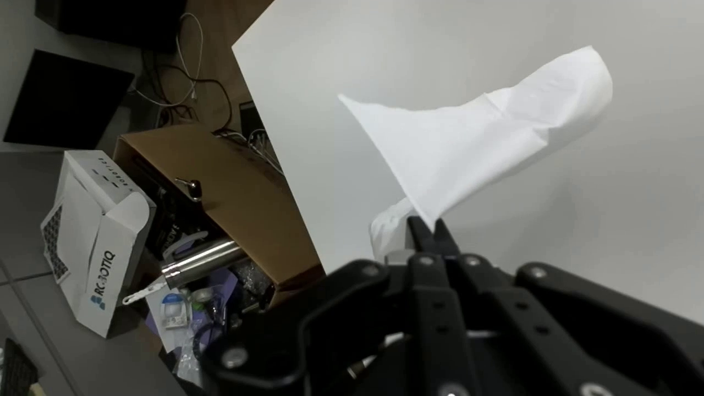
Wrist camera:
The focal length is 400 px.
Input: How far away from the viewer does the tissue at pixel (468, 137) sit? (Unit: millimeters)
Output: About 171mm.
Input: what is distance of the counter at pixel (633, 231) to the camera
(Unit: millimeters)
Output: About 358mm.
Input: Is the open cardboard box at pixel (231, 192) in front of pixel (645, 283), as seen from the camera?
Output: Nope.
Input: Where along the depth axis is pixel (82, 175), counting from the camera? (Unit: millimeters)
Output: About 1133mm.
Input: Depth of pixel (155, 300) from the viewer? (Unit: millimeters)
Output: About 1199mm.
